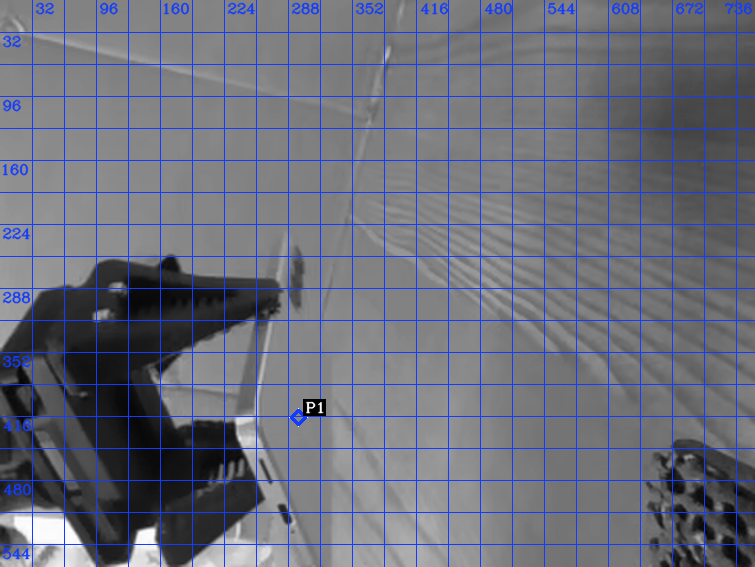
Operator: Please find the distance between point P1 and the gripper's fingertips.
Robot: 0.142 meters
